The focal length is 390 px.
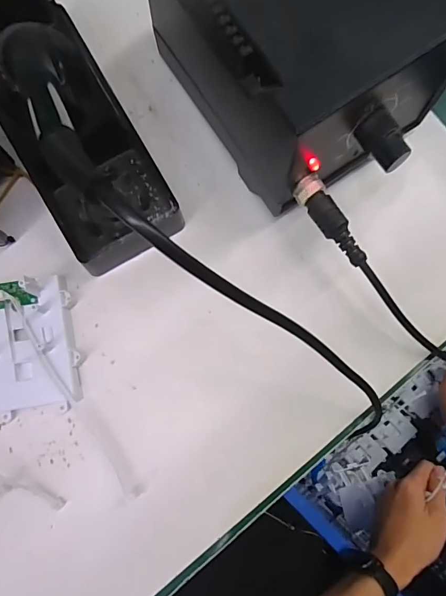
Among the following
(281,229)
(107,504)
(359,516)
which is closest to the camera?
(107,504)

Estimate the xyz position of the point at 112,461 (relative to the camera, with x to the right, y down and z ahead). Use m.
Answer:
(-0.072, 0.109, 0.243)

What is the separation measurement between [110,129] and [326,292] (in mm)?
166

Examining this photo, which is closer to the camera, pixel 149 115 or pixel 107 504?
pixel 107 504

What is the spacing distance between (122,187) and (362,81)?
15.0cm

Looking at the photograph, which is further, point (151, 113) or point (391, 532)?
point (391, 532)

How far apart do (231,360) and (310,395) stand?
2.34 inches

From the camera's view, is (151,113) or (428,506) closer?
(151,113)

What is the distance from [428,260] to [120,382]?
0.229 meters

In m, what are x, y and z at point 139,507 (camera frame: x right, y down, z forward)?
(-0.055, 0.139, 0.237)

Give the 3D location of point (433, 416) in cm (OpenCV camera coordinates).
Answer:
(36.8, 21.1, 65.5)

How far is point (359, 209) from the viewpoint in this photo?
0.931 feet

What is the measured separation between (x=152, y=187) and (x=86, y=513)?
21.7cm

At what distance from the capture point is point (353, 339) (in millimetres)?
265

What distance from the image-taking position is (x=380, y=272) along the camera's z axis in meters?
0.280

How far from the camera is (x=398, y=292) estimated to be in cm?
27.6

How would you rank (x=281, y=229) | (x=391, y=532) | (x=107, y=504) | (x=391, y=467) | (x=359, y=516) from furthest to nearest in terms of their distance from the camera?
1. (x=391, y=467)
2. (x=359, y=516)
3. (x=391, y=532)
4. (x=281, y=229)
5. (x=107, y=504)

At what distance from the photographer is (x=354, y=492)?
0.490 meters

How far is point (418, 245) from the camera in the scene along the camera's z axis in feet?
0.938

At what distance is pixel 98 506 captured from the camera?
0.235 m

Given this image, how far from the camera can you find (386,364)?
259 mm

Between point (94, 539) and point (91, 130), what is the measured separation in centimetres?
24.5

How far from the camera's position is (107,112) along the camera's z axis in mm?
248
